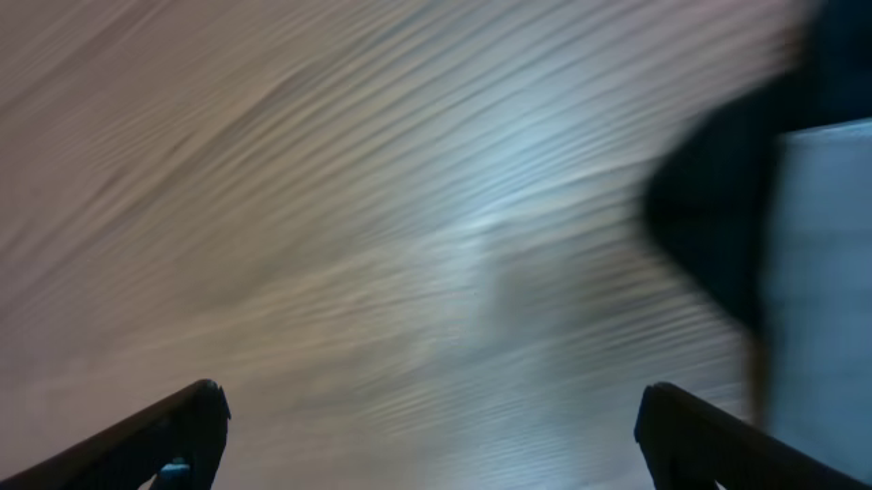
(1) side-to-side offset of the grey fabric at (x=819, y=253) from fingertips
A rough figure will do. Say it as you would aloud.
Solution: right by seven inches
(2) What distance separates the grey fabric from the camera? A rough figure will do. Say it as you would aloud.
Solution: seven inches
